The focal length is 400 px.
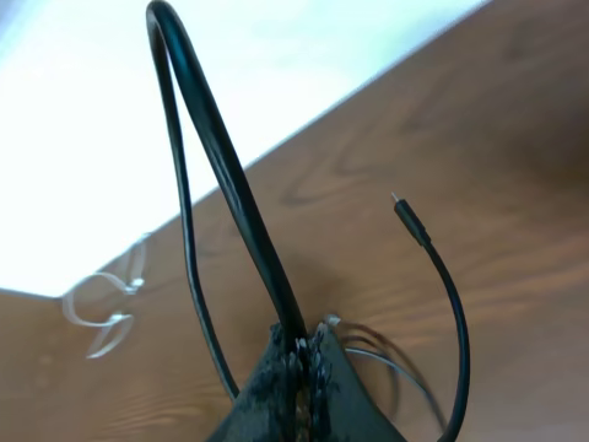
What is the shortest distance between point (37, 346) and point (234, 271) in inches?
23.83

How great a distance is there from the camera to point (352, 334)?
1.484ft

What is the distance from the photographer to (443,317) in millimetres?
396

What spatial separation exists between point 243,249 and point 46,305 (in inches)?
25.07

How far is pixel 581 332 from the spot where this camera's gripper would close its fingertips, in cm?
33.4

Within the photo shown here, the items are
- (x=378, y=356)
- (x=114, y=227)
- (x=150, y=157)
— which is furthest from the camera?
(x=114, y=227)

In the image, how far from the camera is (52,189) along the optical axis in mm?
642

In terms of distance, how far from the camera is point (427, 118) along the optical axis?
482mm

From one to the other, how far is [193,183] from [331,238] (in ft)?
0.976

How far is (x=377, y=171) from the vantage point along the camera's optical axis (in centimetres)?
50.3

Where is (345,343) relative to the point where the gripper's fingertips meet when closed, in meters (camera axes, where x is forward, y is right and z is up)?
(0.359, 0.058, -0.105)

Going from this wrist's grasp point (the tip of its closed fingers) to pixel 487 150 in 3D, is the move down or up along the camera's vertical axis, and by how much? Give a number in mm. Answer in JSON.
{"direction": "up", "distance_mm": 110}

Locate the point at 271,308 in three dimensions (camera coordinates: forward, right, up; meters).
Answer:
(0.537, -0.030, -0.118)

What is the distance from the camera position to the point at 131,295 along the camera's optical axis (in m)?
0.765

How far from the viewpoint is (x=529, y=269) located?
0.363 meters

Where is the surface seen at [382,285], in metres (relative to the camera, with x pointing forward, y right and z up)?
(0.449, 0.099, -0.073)

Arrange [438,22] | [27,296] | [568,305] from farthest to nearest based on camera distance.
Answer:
[27,296]
[438,22]
[568,305]

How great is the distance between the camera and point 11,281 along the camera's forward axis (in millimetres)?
873

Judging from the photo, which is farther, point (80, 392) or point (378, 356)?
point (80, 392)

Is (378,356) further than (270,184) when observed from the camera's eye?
No

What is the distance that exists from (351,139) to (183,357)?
0.415 metres

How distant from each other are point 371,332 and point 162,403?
0.371 metres

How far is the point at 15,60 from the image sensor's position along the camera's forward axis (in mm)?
449

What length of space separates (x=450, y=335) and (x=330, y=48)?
0.367 metres

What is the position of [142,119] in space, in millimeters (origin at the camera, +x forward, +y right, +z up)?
(552, -211, 141)

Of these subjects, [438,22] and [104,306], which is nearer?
[438,22]

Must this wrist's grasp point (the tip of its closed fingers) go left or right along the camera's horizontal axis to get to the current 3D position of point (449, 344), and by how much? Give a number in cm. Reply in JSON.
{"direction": "right", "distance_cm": 15.1}
